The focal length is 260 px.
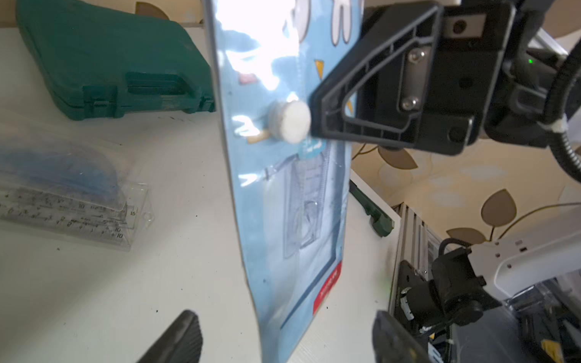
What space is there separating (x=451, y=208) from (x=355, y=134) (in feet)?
2.35

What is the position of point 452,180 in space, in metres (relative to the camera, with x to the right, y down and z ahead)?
(0.418, -0.003, 0.671)

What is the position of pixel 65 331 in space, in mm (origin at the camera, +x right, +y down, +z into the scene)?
(-198, 123, 222)

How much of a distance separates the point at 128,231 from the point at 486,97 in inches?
13.65

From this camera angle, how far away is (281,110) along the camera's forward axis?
0.08 meters

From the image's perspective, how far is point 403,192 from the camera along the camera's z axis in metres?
0.74

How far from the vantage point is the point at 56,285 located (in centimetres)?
23.5

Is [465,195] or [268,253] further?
[465,195]

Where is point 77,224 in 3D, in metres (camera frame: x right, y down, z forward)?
(-0.228, 0.043, 0.270)

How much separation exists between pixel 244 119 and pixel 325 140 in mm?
45

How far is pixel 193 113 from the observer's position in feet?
1.52

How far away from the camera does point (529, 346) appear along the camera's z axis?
63.2 centimetres

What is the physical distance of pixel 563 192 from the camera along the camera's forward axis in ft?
1.91

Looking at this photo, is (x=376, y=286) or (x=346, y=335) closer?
(x=346, y=335)

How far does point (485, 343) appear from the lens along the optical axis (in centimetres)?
55.0

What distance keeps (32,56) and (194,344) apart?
0.47 meters

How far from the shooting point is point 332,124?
0.10m

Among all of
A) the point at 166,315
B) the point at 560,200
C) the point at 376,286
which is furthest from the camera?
the point at 560,200

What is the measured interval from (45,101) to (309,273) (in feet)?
1.34

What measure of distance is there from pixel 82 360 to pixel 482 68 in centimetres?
35.2

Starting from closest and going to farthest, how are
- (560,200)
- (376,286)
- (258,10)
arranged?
1. (258,10)
2. (376,286)
3. (560,200)

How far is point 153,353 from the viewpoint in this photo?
7.2 centimetres

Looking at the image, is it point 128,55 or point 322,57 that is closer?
point 322,57
